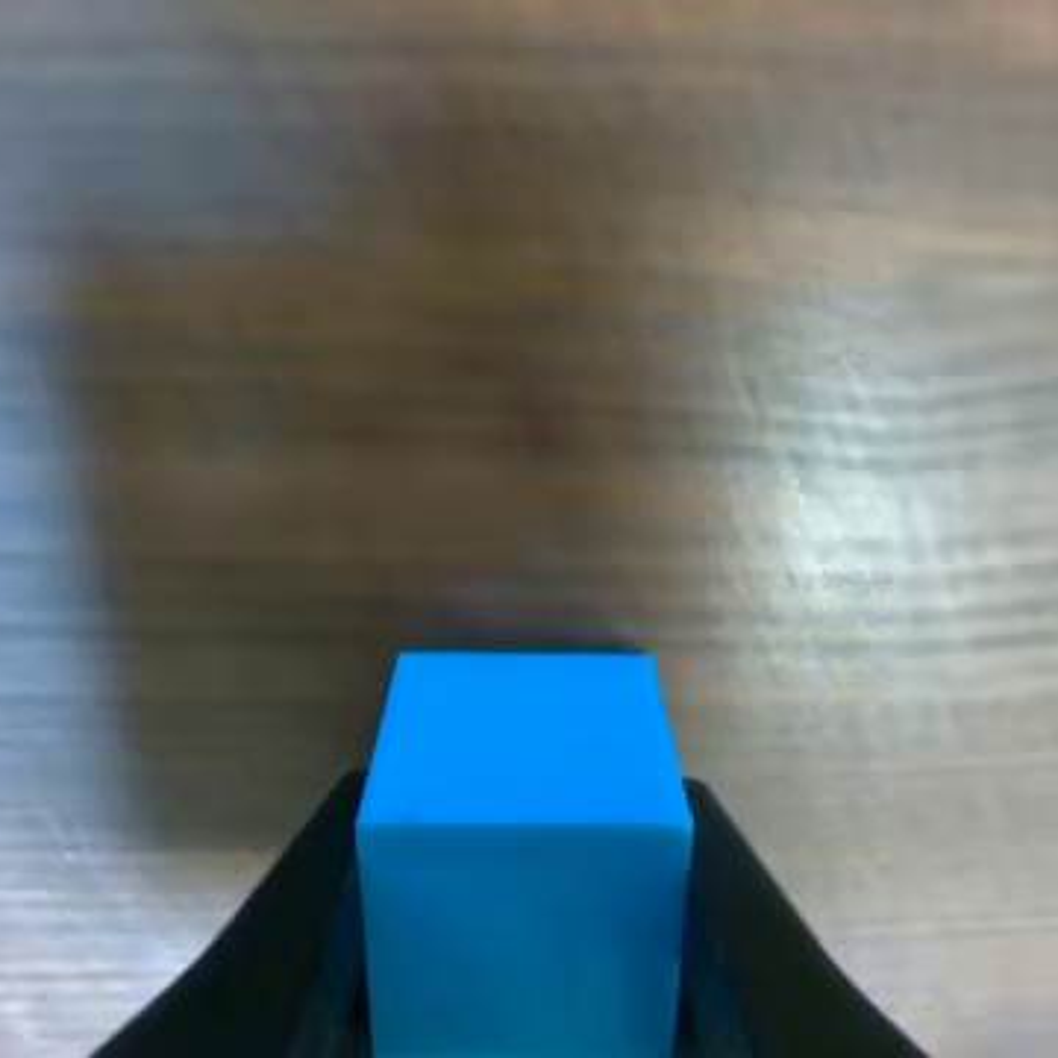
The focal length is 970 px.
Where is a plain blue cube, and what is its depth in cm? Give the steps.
Pixel: (527, 824)
Edge pixels: (360, 855), (689, 855)
Apparent size = 689 - 360 = 329 px
Real size ≈ 2.5 cm
Depth = focal length · real size / apparent size = 970 · 2.5 / 329 = 7.4 cm
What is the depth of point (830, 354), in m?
0.09
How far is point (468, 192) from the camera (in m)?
0.08
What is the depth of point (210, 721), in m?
0.10
